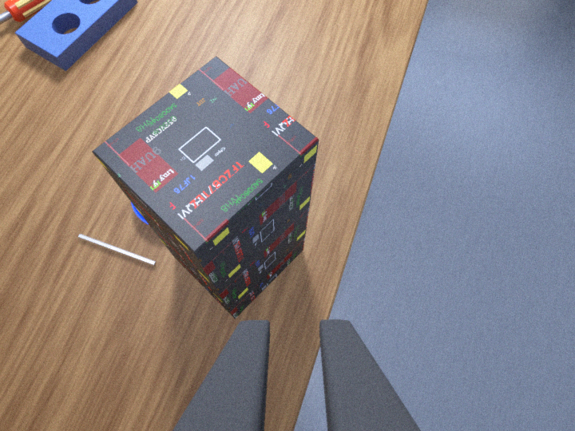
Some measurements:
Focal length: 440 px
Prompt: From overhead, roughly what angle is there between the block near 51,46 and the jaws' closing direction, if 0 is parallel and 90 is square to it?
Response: 57°

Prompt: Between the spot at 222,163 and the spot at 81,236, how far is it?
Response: 0.25 meters

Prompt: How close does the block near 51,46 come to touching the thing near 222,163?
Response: 0.25 meters

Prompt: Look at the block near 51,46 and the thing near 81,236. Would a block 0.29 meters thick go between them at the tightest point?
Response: no

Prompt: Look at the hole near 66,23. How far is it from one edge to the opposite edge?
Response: 0.03 meters

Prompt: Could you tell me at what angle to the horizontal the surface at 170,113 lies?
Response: 0°

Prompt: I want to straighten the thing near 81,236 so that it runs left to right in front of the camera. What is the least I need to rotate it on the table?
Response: 20°

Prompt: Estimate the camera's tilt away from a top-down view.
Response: 22°

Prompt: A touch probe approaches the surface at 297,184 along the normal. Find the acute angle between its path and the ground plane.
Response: 0°

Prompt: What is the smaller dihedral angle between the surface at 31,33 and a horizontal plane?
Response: 0°

